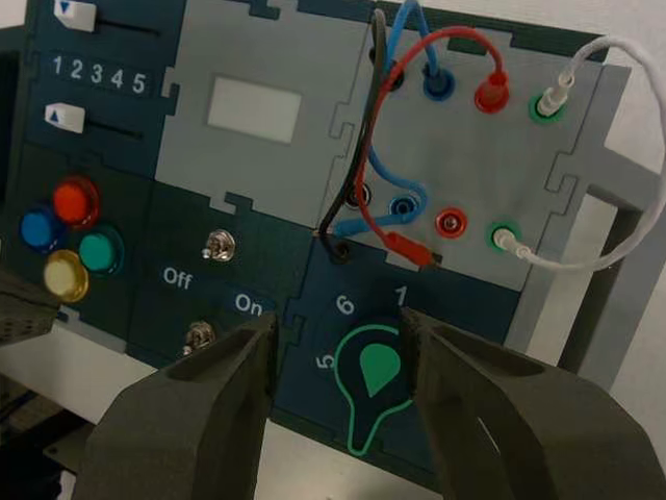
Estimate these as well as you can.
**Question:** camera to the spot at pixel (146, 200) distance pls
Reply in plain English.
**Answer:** About 24.7 cm.

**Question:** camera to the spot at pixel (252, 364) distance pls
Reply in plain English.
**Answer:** About 10.2 cm.

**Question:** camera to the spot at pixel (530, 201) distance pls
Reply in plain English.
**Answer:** About 19.5 cm.

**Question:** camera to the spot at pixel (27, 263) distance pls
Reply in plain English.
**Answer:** About 27.6 cm.

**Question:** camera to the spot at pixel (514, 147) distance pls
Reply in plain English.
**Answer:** About 19.5 cm.

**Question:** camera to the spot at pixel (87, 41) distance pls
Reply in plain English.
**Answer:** About 24.4 cm.

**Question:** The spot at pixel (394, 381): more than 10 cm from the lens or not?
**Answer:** yes

